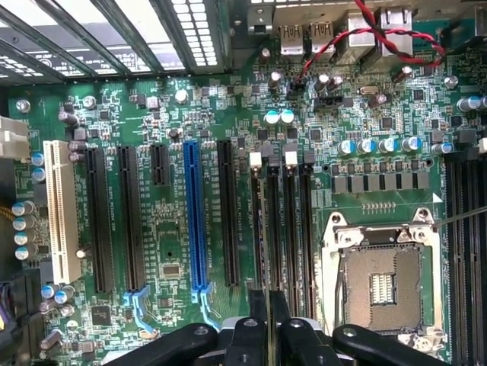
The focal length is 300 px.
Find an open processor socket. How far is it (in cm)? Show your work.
Position in the image: (380, 282)
Edge pixels: (320, 285), (440, 280)
Size in the image = sqrt((440 - 320)^2 + (285 - 280)^2) = 120 px
Real size: about 7.9 cm
Distance from the camera = focal length * real size / size in the image = 300 * 7.9 / 120 = 19.8 cm
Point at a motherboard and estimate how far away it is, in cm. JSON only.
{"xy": [380, 164], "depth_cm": 18.9}
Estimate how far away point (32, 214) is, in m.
0.19
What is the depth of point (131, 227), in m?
0.19
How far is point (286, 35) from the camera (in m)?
0.17
